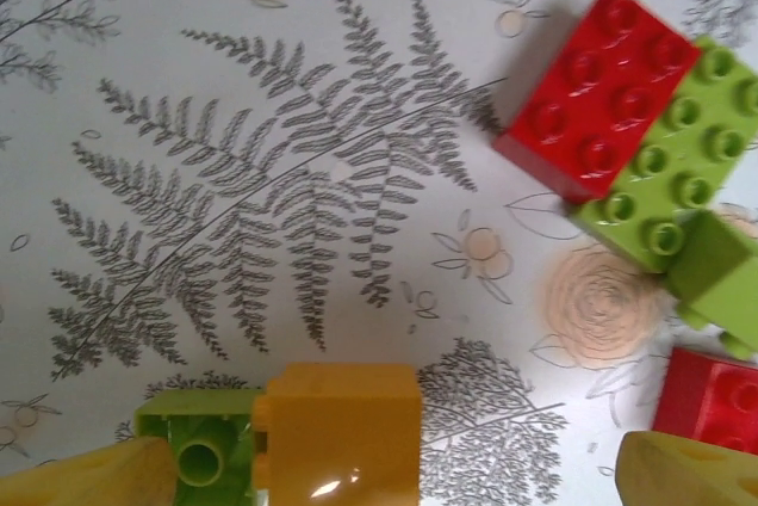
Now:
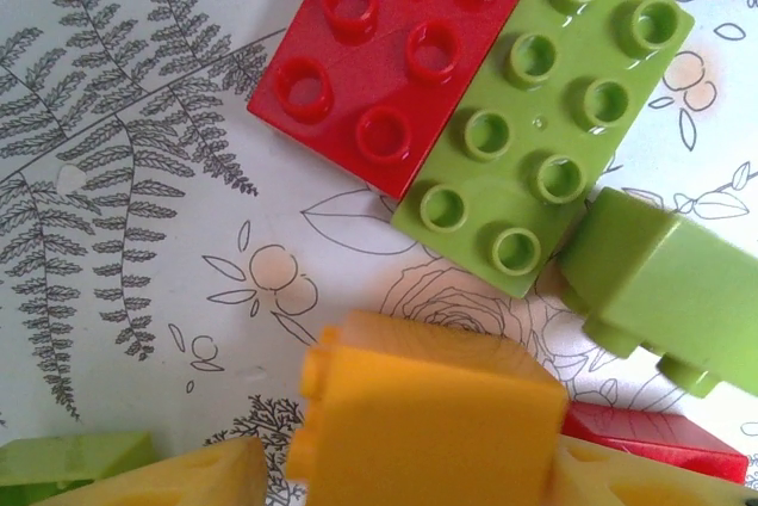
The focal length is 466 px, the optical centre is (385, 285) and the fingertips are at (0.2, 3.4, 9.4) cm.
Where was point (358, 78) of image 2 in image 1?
[581, 116]
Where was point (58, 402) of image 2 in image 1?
[311, 337]
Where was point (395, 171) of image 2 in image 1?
[599, 178]
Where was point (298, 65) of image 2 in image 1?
[546, 106]
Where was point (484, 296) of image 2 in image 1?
[626, 272]
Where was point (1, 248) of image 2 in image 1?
[284, 219]
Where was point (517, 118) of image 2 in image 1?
[671, 151]
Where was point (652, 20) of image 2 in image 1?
out of view
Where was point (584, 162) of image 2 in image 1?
[713, 182]
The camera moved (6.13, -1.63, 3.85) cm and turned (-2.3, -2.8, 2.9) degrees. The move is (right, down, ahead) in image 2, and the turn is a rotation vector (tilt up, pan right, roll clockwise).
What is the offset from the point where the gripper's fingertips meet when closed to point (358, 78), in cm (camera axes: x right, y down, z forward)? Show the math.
Same point in image 1: (581, 116)
Lens distortion: small
Corrected for the turn = (581, 116) rotated by (2.3, 2.8, -2.9) degrees = (602, 80)
Parallax in x = 602 - 358 = 244 px
Pixels from centre = 602 - 385 = 217 px
Depth = (focal length × move right - pixels from centre × move ahead) / parallax = (466 × 6.13 - 217 × 3.85) / 244 = (2856.58 - 835.45) / 244 = 2021.13 / 244 = 8.3 cm
Right of the camera = (x - centre x) × depth / focal length = (358 - 385) × 8.3 / 466 = -0.5 cm
Down from the camera = (y - centre y) × depth / focal length = (78 - 285) × 8.3 / 466 = -3.7 cm
Offset = (right, down, depth) - fingertips = (-0.5, -3.7, 8.3) - (0.2, 3.4, 9.4) = (-0.7, -7.1, -1.1) cm
Would the fingertips close on that exact spot? no
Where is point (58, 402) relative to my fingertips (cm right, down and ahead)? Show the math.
Same point in image 1: (311, 337)
Lens distortion: small
Corrected for the turn = (311, 337) rotated by (2.3, 2.8, -2.9) degrees = (337, 321)
Parallax in x = 337 - 58 = 279 px
Pixels from centre = 337 - 385 = -48 px
Depth = (focal length × move right - pixels from centre × move ahead) / parallax = (466 × 6.13 - (-48) × 3.85) / 279 = (2856.58 - (-184.8)) / 279 = 3041.38 / 279 = 10.9 cm
Right of the camera = (x - centre x) × depth / focal length = (58 - 385) × 10.9 / 466 = -7.6 cm
Down from the camera = (y - centre y) × depth / focal length = (402 - 285) × 10.9 / 466 = 2.7 cm
Offset = (right, down, depth) - fingertips = (-7.6, 2.7, 10.9) - (0.2, 3.4, 9.4) = (-7.8, -0.7, 1.5) cm
Would the fingertips close on that exact spot? no
